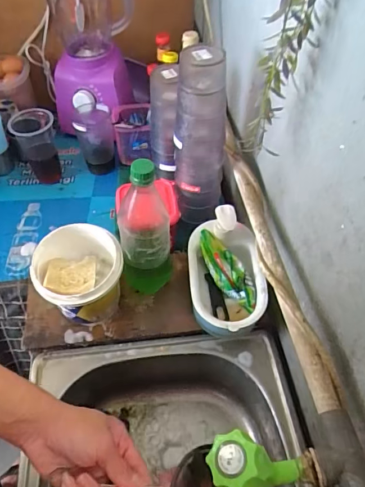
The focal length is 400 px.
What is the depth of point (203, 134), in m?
0.61
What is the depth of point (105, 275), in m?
0.58
